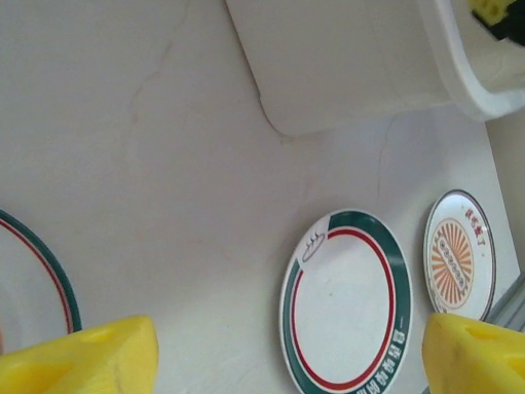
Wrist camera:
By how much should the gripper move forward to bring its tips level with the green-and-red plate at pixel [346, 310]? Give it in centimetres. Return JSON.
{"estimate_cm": 22.4}

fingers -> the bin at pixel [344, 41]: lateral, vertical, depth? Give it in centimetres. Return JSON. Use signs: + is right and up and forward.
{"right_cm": 3.7, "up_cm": 4.2, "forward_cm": 20.6}

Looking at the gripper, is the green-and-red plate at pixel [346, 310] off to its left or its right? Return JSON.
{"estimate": "right"}

